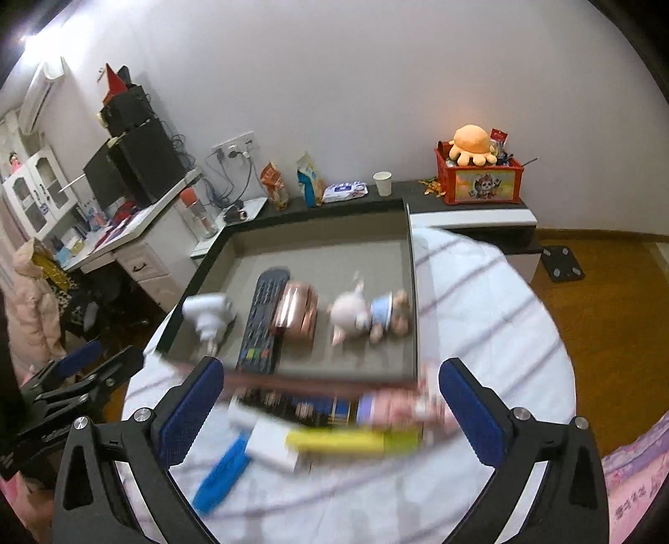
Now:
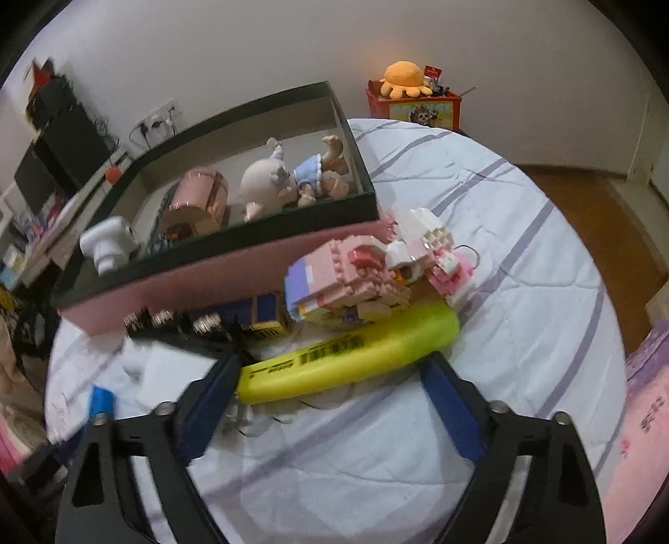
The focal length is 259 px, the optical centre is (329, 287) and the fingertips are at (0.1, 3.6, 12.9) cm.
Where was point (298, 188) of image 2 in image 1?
[372, 325]
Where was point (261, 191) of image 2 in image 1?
[346, 326]
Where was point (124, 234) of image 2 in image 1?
[226, 310]
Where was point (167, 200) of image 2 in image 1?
[262, 290]
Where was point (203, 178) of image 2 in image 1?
[299, 298]
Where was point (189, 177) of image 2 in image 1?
[288, 293]
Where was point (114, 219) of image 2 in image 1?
[217, 296]
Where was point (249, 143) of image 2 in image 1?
[330, 238]
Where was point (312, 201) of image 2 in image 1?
[380, 335]
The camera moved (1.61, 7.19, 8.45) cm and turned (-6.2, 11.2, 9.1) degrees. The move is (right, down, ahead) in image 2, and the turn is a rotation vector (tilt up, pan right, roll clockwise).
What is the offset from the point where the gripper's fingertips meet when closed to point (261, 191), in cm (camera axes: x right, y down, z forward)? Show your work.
Same point in image 1: (346, 326)
Lens distortion: too large to triangulate
Estimated depth ≈ 15.3 cm
Right of the camera ≈ -4.4 cm
Down from the camera ≈ -6.1 cm
Offset = (right, down, depth) − fingertips = (-4.4, -6.1, 15.3) − (0.1, 3.6, 12.9) = (-4.5, -9.7, 2.4) cm
Between the fingers? no
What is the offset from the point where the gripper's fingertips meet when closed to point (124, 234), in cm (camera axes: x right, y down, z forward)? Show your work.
Same point in image 1: (226, 310)
Lens distortion: too large to triangulate
Estimated depth ≈ 18.0 cm
Right of the camera ≈ -19.1 cm
Down from the camera ≈ -4.9 cm
Offset = (right, down, depth) − fingertips = (-19.1, -4.9, 18.0) − (0.1, 3.6, 12.9) = (-19.2, -8.5, 5.1) cm
Between the fingers? no
